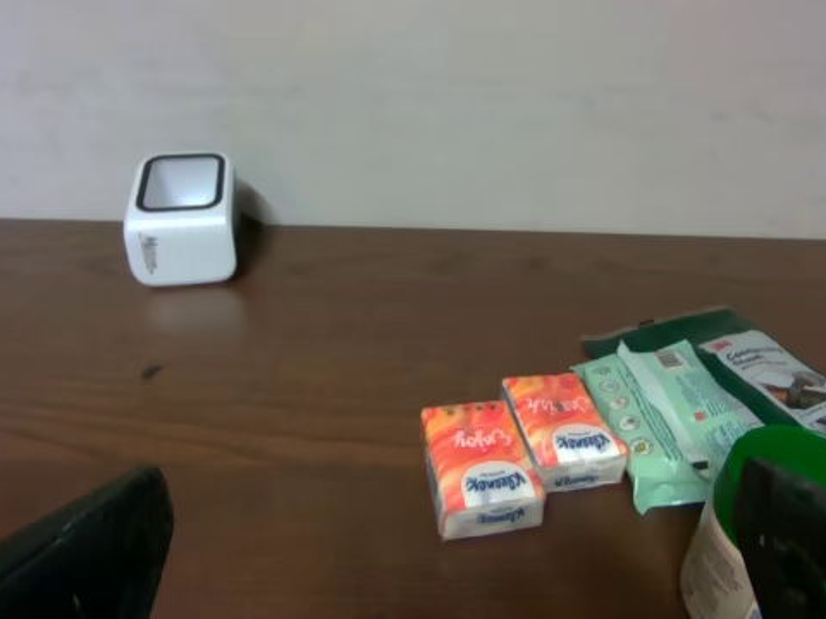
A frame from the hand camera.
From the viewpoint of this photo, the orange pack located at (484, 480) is 281 mm away.
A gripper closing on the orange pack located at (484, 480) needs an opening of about 53 mm.
